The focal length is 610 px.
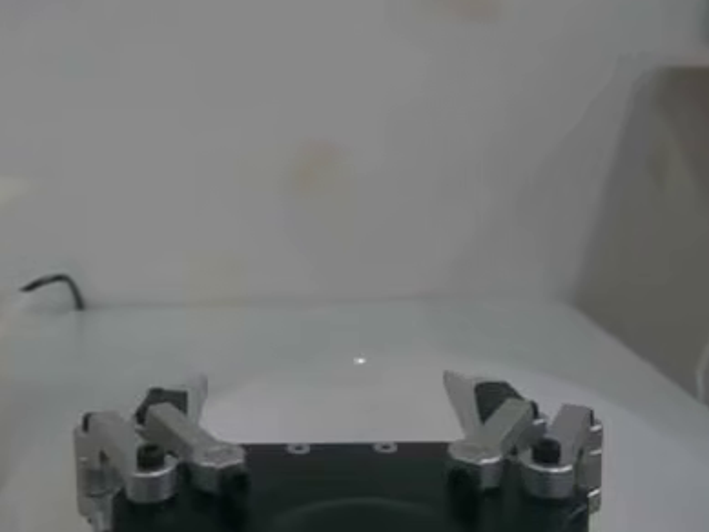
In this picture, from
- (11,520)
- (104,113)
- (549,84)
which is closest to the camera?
(11,520)

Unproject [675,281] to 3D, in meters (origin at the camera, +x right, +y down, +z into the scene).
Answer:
(0.360, 0.017, 0.713)

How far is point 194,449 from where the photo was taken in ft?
0.495

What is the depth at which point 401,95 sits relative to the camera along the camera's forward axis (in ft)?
1.971

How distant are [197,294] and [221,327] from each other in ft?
0.204

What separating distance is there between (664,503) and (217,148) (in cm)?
45.7

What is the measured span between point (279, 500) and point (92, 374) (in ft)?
1.308

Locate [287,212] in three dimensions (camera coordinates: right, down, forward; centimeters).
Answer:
(-7.0, -5.5, 61.5)

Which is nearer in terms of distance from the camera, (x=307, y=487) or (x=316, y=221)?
(x=307, y=487)

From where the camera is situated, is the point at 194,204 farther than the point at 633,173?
No

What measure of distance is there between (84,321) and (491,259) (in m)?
0.429

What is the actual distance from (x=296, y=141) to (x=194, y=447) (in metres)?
0.476

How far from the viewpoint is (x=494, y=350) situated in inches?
21.76

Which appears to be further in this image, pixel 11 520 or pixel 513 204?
pixel 513 204

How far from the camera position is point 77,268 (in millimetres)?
596

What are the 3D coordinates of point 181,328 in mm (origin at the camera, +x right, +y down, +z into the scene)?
(-168, 61, 574)

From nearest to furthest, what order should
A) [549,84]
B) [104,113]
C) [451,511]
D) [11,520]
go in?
[451,511] → [11,520] → [104,113] → [549,84]

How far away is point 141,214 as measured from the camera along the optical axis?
592mm

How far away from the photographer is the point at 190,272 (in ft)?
2.022

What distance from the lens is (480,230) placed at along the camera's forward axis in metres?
0.656

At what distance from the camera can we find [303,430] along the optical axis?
397 mm

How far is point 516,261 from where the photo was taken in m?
0.674

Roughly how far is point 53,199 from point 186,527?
52.7cm
